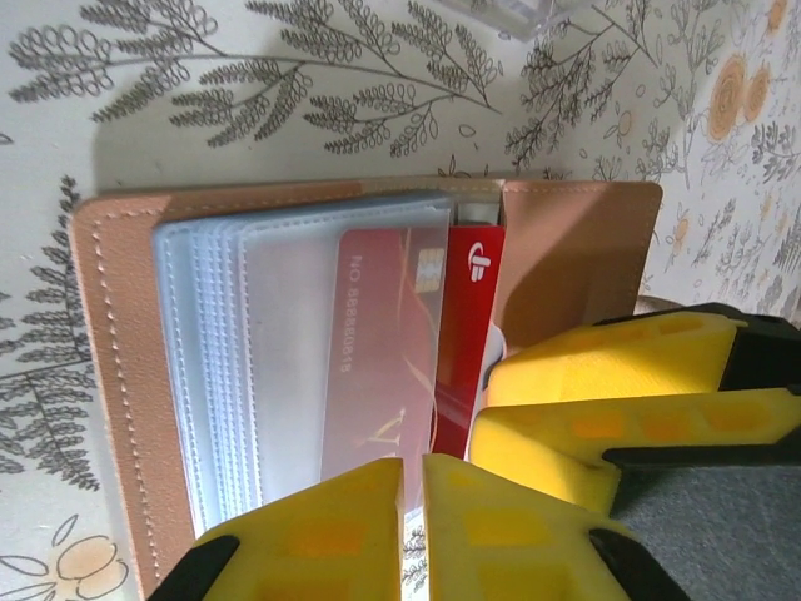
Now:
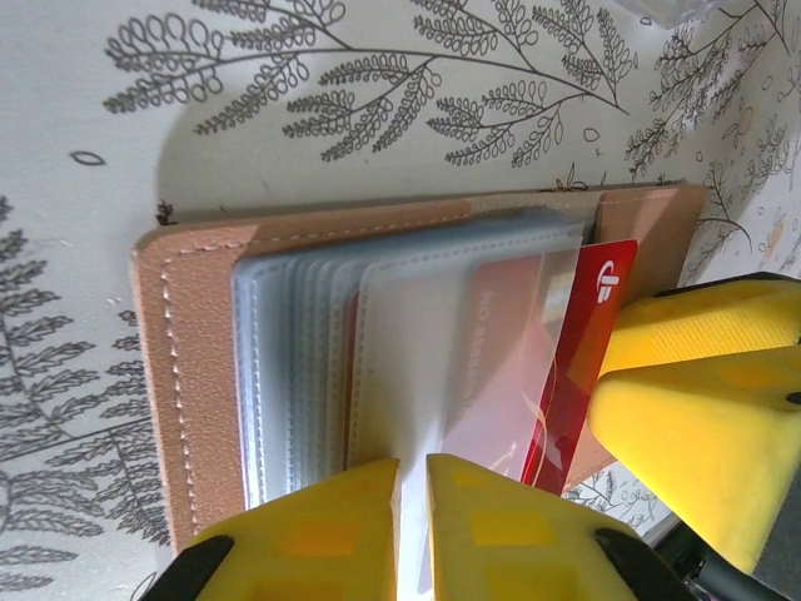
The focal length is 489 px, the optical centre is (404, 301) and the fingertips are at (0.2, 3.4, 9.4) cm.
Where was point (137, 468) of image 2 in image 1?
[53, 411]
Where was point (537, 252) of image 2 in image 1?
[403, 225]
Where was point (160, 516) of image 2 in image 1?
[79, 459]
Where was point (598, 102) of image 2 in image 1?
[469, 102]
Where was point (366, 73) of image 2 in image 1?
[241, 75]
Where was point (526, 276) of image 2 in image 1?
[393, 245]
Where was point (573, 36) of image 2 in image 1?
[435, 47]
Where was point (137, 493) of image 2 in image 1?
[54, 436]
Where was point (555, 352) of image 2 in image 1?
[438, 325]
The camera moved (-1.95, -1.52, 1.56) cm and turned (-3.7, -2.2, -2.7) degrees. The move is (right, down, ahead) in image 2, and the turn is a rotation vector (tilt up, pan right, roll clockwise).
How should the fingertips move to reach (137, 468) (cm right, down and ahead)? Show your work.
In image 1: (53, 411)
Lens distortion: small
Corrected for the turn = (53, 411) rotated by (3.7, 2.2, 2.7) degrees = (81, 360)
Shift in y = 360 - 468 = -108 px
Pixels from centre = 360 - 301 = 59 px
Depth = (focal length × move down - pixels from centre × move ahead) / shift = (489 × (-1.52) - 59 × 1.56) / (-108) = (-743.28 - 92.04) / (-108) = -835.32 / (-108) = 7.7 cm
Right of the camera = (x - centre x) × depth / focal length = (137 - 404) × 7.7 / 489 = -4.2 cm
Down from the camera = (y - centre y) × depth / focal length = (468 - 301) × 7.7 / 489 = 2.6 cm
From the fingertips = (right, down, depth) - fingertips = (-4.2, 2.6, 7.7) - (0.2, 3.4, 9.4) = (-4.4, -0.8, -1.7) cm
Is that point where the fingertips would close? maybe
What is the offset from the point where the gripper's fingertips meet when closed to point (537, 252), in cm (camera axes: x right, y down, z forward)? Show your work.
In image 1: (403, 225)
Lens distortion: small
Corrected for the turn = (403, 225) rotated by (3.7, 2.2, 2.7) degrees = (426, 193)
Shift in x = 426 - 537 = -111 px
Pixels from centre = 426 - 404 = 22 px
Depth = (focal length × move right - pixels from centre × move ahead) / shift = (489 × (-1.95) - 22 × 1.56) / (-111) = (-953.55 - 34.32) / (-111) = -987.87 / (-111) = 8.9 cm
Right of the camera = (x - centre x) × depth / focal length = (537 - 404) × 8.9 / 489 = 2.4 cm
Down from the camera = (y - centre y) × depth / focal length = (252 - 301) × 8.9 / 489 = -0.9 cm
From the fingertips = (right, down, depth) - fingertips = (2.4, -0.9, 8.9) - (0.2, 3.4, 9.4) = (2.2, -4.3, -0.5) cm
Is that point where the fingertips would close? no
